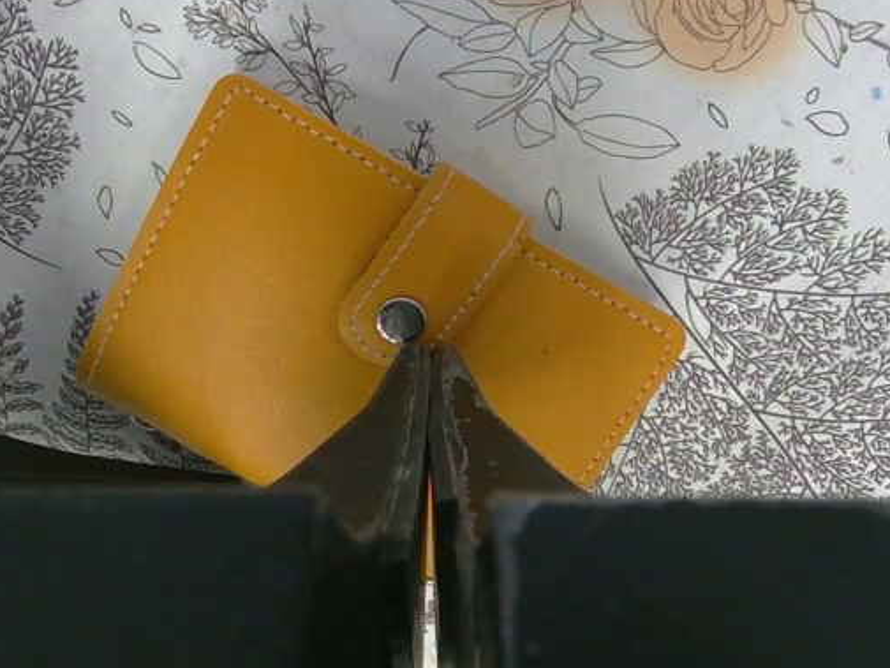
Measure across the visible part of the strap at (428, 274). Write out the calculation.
Actual size ≈ 2.0 cm
Endpoints: (386, 245), (474, 307)
Apparent size = √((474 − 386)² + (307 − 245)²) = 108 px
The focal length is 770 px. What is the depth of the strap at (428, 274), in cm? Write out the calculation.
Depth = focal length × actual size ÷ apparent size = 770 × 2.0 ÷ 108 = 14.3 cm
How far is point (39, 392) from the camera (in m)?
0.175
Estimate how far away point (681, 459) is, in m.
0.171
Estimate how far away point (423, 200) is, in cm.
14.1
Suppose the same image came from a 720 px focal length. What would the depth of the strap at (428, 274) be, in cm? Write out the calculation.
Depth = focal length × actual size ÷ apparent size = 720 × 2.0 ÷ 108 = 13.3 cm
